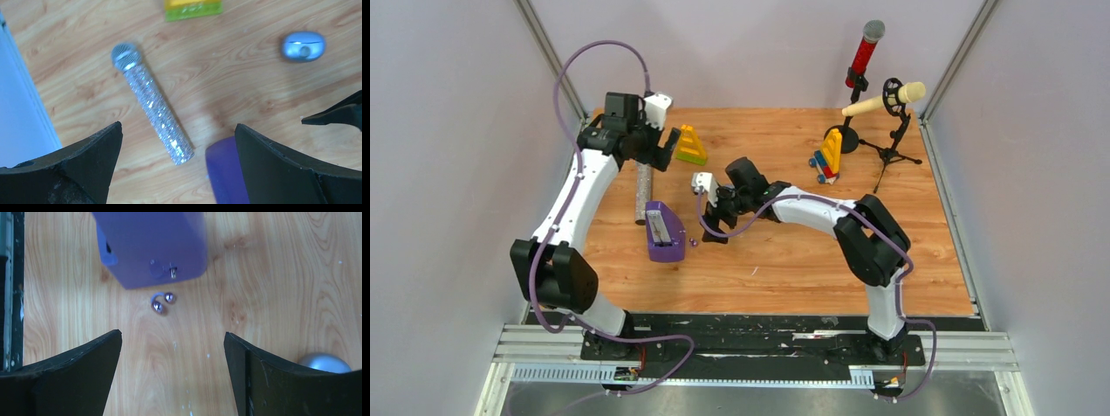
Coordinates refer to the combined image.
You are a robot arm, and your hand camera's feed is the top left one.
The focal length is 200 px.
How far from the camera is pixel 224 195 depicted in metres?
0.244

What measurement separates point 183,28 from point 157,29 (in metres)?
0.049

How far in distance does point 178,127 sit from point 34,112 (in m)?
0.344

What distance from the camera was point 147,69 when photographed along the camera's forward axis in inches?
14.61

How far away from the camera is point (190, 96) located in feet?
1.191

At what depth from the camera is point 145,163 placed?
1.279ft

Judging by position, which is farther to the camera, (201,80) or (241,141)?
(201,80)

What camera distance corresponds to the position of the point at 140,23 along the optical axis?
0.365 metres

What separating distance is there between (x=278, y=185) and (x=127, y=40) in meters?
0.355

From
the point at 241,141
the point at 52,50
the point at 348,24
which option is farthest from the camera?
the point at 52,50

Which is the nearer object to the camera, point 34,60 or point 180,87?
point 180,87

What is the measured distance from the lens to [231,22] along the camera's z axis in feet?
1.116

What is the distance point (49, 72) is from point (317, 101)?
0.507 metres

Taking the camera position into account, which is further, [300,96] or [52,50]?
[52,50]

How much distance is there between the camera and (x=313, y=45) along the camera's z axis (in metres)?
0.298

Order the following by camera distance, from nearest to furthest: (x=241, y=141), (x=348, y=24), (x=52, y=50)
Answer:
1. (x=241, y=141)
2. (x=348, y=24)
3. (x=52, y=50)

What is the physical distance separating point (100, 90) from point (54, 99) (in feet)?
0.351

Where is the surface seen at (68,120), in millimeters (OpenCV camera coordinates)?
(-234, 40, 408)

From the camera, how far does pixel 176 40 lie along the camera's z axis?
14.08 inches

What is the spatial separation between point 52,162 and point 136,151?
1.074ft

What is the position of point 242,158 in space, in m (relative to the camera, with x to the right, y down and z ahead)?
(0.040, 0.037, 0.130)

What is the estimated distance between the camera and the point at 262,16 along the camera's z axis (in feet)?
1.087

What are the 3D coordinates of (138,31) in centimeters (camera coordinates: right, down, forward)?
(-7.8, -13.0, 36.7)
